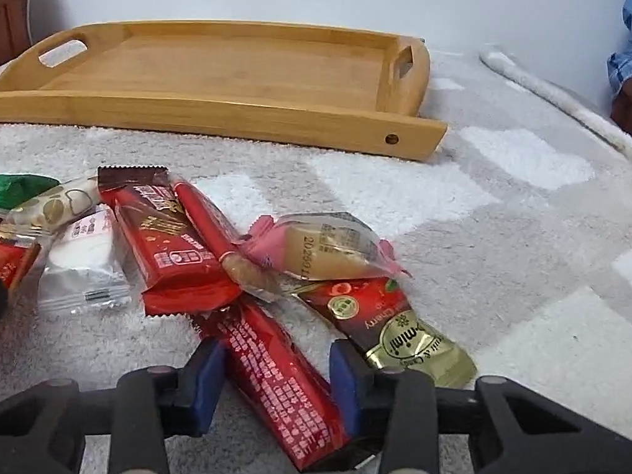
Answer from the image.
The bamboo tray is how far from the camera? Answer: 0.363 m
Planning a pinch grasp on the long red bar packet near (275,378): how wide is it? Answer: 0.025 m
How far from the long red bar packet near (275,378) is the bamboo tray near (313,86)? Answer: 0.273 m
